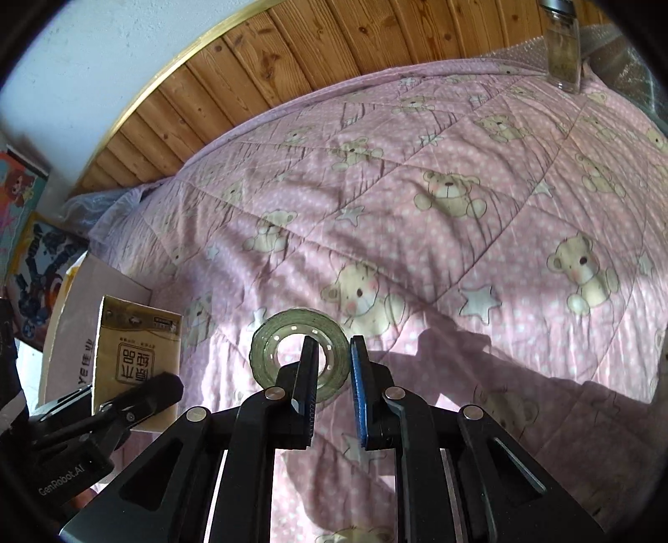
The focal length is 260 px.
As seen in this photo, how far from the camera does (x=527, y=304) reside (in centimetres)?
12.8

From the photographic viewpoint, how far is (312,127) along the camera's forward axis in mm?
338

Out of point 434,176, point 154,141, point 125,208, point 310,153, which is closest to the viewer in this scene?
point 434,176

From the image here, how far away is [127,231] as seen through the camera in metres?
0.509

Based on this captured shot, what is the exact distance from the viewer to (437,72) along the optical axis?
11.51 inches

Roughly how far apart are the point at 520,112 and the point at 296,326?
34.3 centimetres

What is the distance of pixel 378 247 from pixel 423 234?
36 mm

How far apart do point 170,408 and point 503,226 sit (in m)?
0.252

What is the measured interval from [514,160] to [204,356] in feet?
1.136

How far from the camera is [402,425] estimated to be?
0.062 m

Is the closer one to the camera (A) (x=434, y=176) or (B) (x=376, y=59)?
(A) (x=434, y=176)

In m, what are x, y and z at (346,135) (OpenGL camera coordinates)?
(0.020, 0.178, -0.290)

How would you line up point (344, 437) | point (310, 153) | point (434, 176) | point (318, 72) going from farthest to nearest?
point (318, 72)
point (310, 153)
point (434, 176)
point (344, 437)

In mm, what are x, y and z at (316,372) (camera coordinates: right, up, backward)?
(-6, -37, -95)

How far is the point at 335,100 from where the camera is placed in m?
0.362

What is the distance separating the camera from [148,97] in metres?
0.341

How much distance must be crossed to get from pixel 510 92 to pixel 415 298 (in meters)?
0.348

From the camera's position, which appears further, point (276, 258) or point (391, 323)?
point (276, 258)

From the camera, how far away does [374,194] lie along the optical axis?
0.729ft

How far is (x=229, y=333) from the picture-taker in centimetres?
21.4

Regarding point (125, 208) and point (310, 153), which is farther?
point (125, 208)

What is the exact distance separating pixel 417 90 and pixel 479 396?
0.390 metres

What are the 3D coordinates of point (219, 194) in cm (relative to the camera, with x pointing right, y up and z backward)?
(-16.8, 12.5, -35.1)
